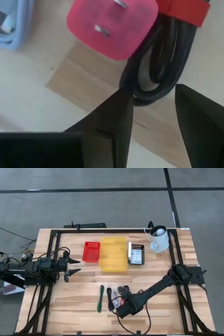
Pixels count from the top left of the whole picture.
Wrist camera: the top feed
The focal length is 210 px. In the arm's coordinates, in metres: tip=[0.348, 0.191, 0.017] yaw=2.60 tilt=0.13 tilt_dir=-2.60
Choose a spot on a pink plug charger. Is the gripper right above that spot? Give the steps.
Pink plug charger: pixel (112, 12)
Going straight down, the gripper lands at: (153, 85)
Gap right in the image ≈ -0.021 m
Gap up in the image ≈ 0.041 m
Image right, in the arm's axes = (cos(yaw), sin(yaw)) = (cos(2.60), sin(2.60)) = (-0.857, 0.516)
Image up, in the arm's axes = (-sin(yaw), cos(yaw)) = (-0.516, -0.857)
Move = gap right × image right + gap up × image up = -0.021 × (-0.857, 0.516) + 0.041 × (-0.516, -0.857) = (-0.003, -0.046) m
New position = tip + move = (0.348, 0.191) + (-0.003, -0.046) = (0.345, 0.145) m
Distance to move = √((-0.003)² + (-0.046)²) = 0.046 m
Lined up (within 0.02 m)? 0.046 ≥ 0.02, so no
